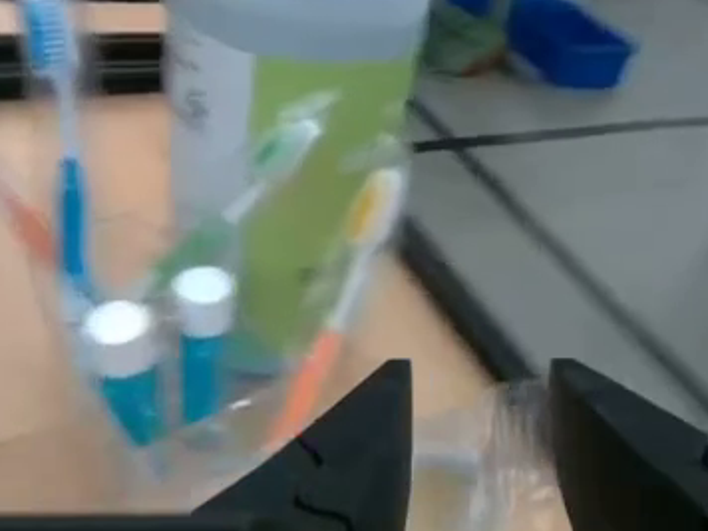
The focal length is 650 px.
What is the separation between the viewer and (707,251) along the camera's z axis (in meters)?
2.051

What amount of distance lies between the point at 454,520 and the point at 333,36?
0.228m

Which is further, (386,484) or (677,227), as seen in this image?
(677,227)

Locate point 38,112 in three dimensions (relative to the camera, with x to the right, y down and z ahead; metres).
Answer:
(-0.234, -0.114, 0.505)

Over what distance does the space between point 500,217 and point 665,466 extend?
1997mm

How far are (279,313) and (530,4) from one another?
3.030 meters

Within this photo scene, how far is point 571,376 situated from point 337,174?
7.70 inches

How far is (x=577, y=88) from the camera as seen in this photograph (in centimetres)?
286.4

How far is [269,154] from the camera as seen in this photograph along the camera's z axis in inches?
10.33

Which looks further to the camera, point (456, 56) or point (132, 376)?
point (456, 56)

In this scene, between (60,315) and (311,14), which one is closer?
(311,14)

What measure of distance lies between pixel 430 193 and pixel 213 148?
5.916 feet

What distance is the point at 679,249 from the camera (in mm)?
2032

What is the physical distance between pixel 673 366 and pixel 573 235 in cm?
53.9

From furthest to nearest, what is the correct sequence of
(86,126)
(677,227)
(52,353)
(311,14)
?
(677,227) → (86,126) → (52,353) → (311,14)

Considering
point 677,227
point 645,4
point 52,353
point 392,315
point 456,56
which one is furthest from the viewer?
point 645,4

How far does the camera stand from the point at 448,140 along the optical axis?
232.1 centimetres

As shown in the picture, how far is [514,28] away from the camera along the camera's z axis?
115.33 inches

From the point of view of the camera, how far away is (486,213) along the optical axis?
2.013m

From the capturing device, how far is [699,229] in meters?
2.147

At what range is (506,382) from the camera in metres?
0.370

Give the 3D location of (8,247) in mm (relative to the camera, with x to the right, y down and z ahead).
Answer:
(-201, -10, 397)

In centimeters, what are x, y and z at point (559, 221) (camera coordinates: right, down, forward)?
(67.0, -14.2, 204.0)
